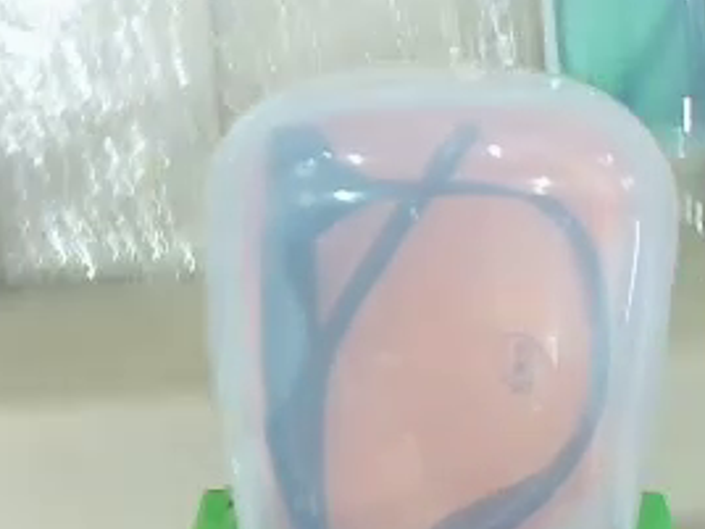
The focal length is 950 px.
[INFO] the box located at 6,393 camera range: 27.1 centimeters
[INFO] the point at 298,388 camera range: 12.4 centimeters
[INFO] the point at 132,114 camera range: 32.4 centimeters
